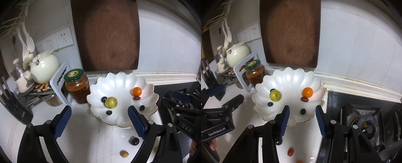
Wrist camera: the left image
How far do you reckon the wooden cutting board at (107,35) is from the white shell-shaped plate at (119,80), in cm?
Straight line: 22.9 centimeters.
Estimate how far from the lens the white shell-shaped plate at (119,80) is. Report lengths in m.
Roughly 0.389 meters.
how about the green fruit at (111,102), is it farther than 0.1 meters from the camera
Yes
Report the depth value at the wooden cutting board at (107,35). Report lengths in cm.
Approximately 25.8 centimeters.
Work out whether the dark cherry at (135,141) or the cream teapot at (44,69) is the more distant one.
The cream teapot is the more distant one.
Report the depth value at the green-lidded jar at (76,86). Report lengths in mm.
It's about 279 millimeters away.
